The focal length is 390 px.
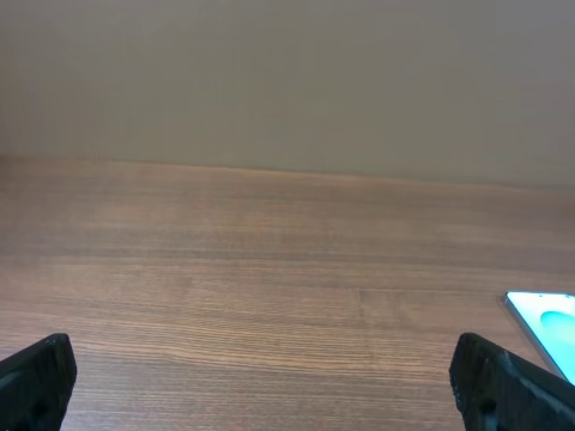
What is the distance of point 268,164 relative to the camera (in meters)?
0.633

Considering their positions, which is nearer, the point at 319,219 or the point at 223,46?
the point at 319,219

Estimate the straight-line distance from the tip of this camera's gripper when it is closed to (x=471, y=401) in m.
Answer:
0.049

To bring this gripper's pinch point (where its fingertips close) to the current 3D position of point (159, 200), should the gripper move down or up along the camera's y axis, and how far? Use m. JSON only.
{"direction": "up", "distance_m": 0.054}

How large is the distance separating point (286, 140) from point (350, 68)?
14.0 cm

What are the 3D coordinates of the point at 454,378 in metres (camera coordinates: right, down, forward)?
(0.042, 0.041, 0.099)

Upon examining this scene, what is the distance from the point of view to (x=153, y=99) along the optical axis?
0.579 metres

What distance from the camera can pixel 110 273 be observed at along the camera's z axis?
378 mm

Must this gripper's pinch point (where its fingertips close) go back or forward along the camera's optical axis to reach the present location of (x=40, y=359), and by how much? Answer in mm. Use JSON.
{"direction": "back", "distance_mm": 18}

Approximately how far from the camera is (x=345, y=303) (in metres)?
0.370

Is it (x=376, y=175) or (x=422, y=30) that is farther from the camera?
(x=376, y=175)

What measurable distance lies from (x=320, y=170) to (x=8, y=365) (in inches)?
23.16

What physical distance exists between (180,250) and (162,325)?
11.2 centimetres

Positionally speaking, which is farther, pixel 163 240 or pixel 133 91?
pixel 133 91

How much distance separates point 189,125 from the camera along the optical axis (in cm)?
59.8

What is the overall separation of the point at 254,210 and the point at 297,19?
0.873 ft

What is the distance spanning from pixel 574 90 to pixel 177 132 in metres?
0.592

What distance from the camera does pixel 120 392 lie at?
0.268m

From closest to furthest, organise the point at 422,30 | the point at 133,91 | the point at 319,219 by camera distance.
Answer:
the point at 319,219
the point at 422,30
the point at 133,91

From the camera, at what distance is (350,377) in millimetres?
298

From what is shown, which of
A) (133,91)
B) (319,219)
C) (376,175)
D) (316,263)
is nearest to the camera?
(316,263)

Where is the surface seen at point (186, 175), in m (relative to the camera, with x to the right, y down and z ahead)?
(-0.157, -0.062, 0.594)

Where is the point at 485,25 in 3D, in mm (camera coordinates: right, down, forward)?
(267, -257, 536)

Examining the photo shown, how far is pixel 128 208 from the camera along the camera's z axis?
1.616ft

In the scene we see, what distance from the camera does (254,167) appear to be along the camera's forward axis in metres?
0.635

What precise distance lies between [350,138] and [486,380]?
554mm

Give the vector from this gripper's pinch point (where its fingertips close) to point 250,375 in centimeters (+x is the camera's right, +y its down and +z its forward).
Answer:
(-2.2, 8.7, 19.6)
